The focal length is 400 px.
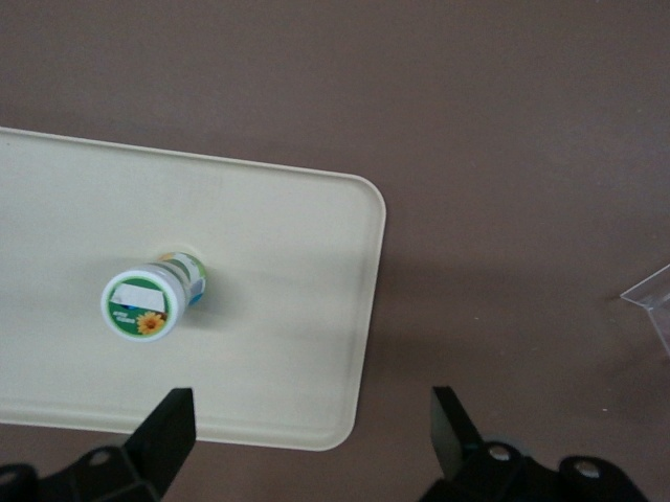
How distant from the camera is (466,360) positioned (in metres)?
0.398

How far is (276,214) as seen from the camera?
0.364 metres

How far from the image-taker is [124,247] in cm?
36.2

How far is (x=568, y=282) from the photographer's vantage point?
390mm

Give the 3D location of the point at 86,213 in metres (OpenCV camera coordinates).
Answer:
(-0.225, -0.034, 0.356)

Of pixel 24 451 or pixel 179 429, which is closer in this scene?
pixel 179 429

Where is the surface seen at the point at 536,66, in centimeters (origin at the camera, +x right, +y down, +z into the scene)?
(17.4, -16.4, 35.4)

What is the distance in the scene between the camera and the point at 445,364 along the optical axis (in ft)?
1.306

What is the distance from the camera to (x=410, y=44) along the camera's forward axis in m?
0.346

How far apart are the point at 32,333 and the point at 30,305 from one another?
0.087 feet

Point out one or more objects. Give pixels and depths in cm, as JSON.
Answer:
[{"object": "tray", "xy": [283, 260], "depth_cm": 37.2}]

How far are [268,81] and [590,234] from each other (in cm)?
33.1

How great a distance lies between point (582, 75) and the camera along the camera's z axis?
35.7 cm

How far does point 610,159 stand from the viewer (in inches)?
14.61

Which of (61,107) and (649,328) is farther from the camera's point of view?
(649,328)

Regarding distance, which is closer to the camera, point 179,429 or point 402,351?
point 179,429

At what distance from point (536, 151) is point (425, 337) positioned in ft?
0.663

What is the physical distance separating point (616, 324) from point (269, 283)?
34.5 cm
